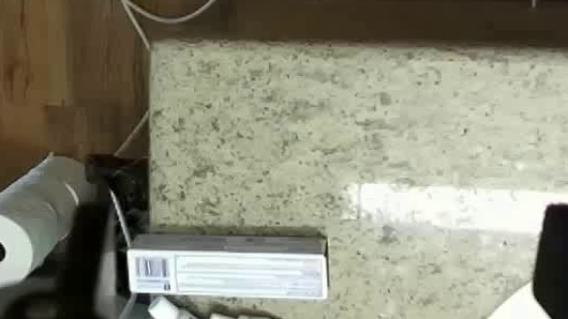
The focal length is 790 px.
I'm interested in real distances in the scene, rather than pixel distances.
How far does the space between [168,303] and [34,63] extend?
100.8cm

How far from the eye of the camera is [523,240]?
1.835ft

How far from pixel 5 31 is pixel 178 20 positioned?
34.3cm

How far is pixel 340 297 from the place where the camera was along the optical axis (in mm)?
584

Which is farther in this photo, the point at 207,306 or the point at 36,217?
the point at 36,217

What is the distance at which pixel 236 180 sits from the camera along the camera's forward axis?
0.570m

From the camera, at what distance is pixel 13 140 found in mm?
1513

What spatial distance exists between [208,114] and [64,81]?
0.990 m

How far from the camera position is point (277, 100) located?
21.70 inches

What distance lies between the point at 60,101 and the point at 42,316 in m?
1.436

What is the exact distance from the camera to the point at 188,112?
0.561 meters

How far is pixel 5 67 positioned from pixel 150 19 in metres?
0.310

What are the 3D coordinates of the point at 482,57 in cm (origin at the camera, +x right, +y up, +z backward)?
(12.7, 6.7, -53.3)

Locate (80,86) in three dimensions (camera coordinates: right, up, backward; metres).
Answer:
(-0.389, 0.141, -1.470)

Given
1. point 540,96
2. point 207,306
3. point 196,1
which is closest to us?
point 540,96

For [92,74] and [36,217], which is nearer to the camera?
[36,217]

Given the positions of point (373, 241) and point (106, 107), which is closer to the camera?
point (373, 241)

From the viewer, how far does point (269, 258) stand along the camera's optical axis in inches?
21.85

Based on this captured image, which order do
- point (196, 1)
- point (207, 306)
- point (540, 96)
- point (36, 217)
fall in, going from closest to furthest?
point (540, 96) → point (207, 306) → point (36, 217) → point (196, 1)

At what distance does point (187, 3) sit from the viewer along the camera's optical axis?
1417 mm

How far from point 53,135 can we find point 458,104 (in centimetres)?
111.6

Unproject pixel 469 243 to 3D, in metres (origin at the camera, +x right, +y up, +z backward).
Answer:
(0.125, -0.057, -0.563)

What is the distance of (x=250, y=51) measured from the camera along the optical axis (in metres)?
0.546
